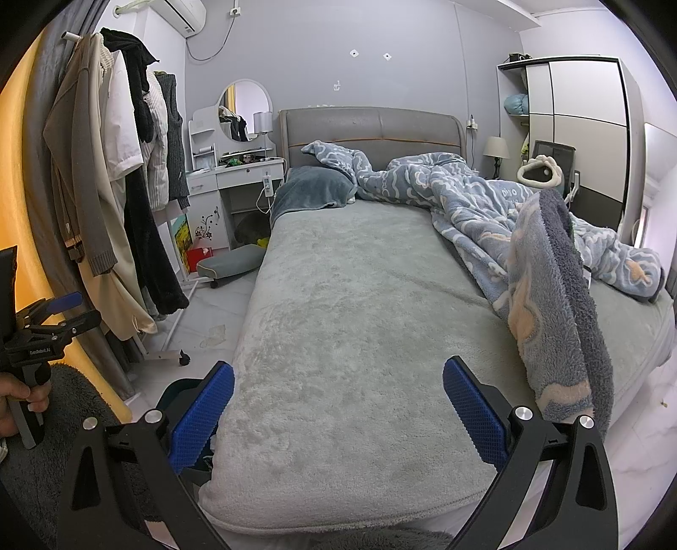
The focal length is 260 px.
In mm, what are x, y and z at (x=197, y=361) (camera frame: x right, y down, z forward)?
(-579, 312, 929)

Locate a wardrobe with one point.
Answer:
[580,136]

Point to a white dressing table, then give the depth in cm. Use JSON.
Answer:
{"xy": [235, 178], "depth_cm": 159.5}

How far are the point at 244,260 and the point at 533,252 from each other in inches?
61.50

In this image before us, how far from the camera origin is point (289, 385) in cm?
30.8

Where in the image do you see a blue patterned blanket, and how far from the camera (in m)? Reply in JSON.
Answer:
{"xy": [546, 271], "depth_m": 0.224}

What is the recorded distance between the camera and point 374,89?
5.495ft

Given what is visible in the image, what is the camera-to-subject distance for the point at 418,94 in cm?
172.2

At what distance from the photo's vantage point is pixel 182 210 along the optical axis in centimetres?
113.8

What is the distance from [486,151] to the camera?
1.94 metres

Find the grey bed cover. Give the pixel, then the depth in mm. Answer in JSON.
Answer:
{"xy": [360, 305], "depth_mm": 464}

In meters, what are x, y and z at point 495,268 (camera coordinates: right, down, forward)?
(0.310, -0.033, 0.445)

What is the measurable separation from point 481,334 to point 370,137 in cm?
180.8

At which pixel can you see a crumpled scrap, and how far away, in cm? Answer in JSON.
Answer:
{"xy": [214, 334], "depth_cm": 107.4}

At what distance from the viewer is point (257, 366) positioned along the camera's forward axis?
1.130 ft

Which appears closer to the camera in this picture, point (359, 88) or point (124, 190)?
point (124, 190)

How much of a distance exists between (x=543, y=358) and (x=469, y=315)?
0.626 feet

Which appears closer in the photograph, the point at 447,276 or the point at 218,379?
the point at 218,379

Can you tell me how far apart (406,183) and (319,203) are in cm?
41.1

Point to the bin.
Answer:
(178, 391)

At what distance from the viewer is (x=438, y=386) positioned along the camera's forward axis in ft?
0.95

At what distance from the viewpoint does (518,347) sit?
0.923 ft

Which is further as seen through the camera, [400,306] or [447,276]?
[447,276]
